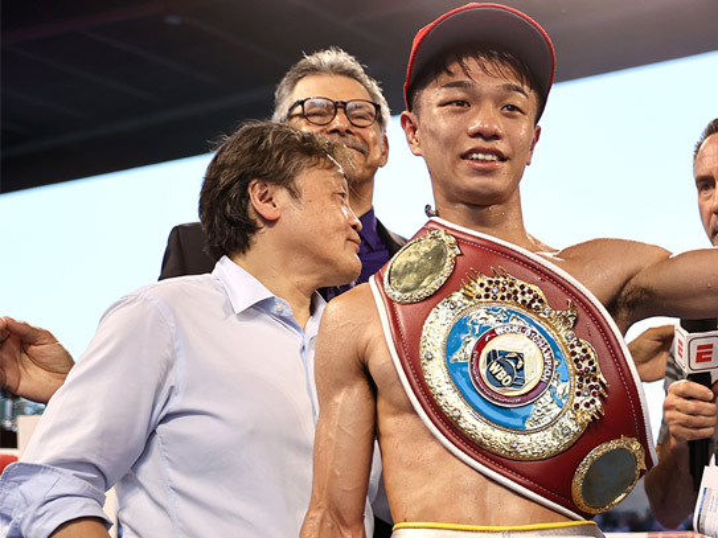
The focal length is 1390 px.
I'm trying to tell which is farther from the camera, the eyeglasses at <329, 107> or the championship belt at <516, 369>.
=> The eyeglasses.
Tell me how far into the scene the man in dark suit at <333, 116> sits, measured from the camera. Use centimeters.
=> 221.3 centimeters.
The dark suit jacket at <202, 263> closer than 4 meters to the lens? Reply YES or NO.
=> YES.
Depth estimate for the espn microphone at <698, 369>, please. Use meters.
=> 1.838 meters.
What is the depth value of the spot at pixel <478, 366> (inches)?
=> 59.5 inches.
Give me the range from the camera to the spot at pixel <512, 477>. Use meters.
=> 1.491 meters.
